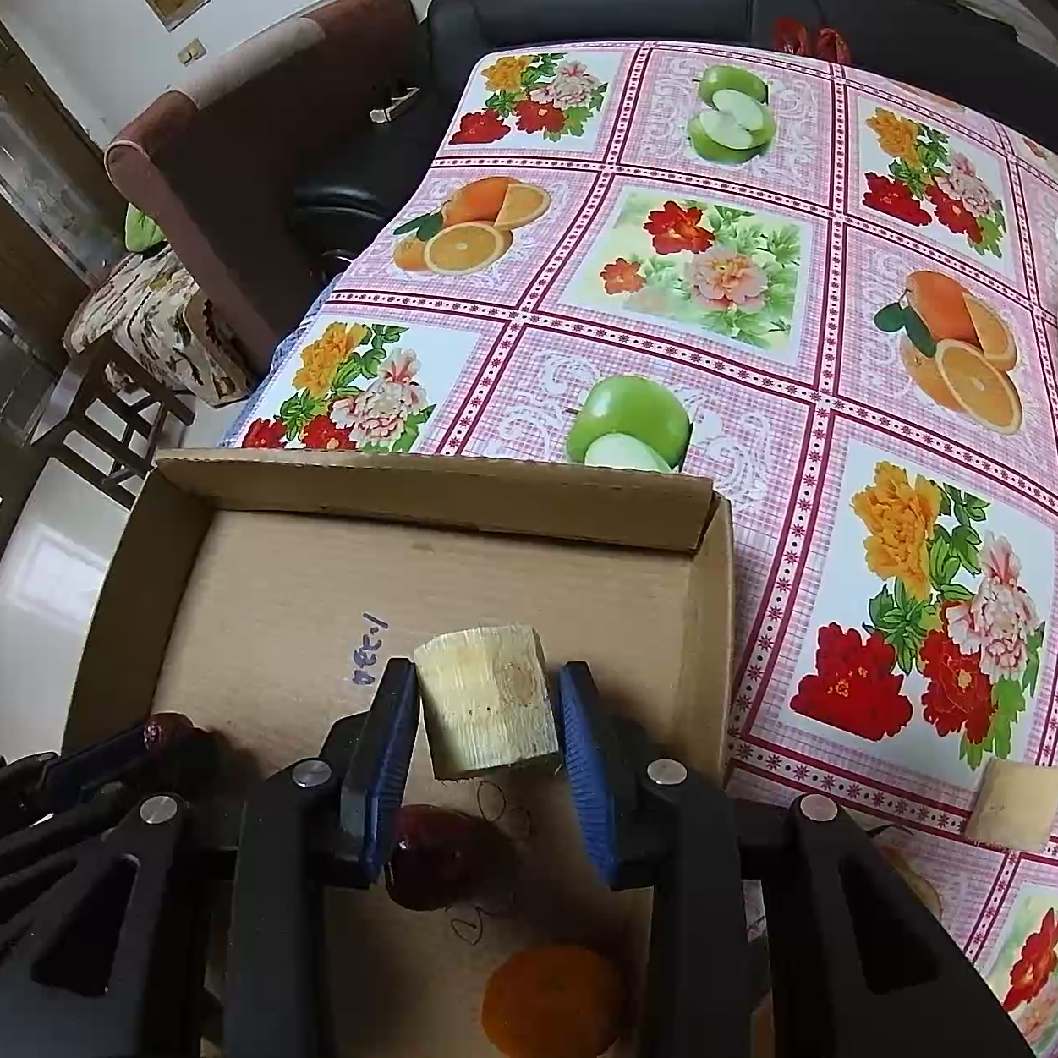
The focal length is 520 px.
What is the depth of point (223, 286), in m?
1.007
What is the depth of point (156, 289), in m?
1.343
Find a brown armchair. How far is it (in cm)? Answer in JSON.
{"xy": [214, 158], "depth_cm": 75.7}
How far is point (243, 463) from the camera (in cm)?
16.3
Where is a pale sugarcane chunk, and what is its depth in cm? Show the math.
Pixel: (486, 700)
Edges: (472, 628), (498, 767)
Size in pixels = sqrt((498 - 472)**2 + (767 - 628)**2) = 141 px
True size ~ 3.1 cm
Distance = focal length * true size / size in pixels = 520 * 3.1 / 141 = 11.4 cm
